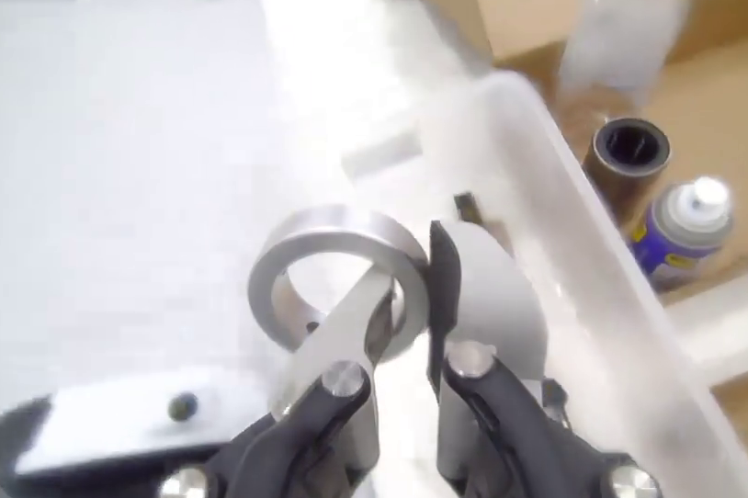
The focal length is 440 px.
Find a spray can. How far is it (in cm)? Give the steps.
Position in the image: (684, 226)
Endpoints: (651, 202), (711, 254)
Size in pixels = sqrt((711 - 651)^2 + (254 - 202)^2) = 79 px
Actual size ≈ 4.1 cm
Distance = focal length * actual size / size in pixels = 440 * 4.1 / 79 = 22.8 cm
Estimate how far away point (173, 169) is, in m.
1.481
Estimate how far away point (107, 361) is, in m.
1.189
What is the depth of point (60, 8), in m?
2.015
